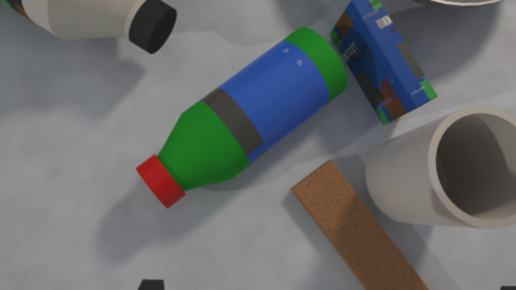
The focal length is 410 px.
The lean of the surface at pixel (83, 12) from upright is 32 degrees.
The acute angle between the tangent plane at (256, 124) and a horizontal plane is 24 degrees.
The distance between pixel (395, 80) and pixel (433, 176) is 7.3 cm.
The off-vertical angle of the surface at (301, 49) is 68 degrees.
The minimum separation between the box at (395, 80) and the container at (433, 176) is 1.0 cm.
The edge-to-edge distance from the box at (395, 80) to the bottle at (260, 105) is 2.2 cm.
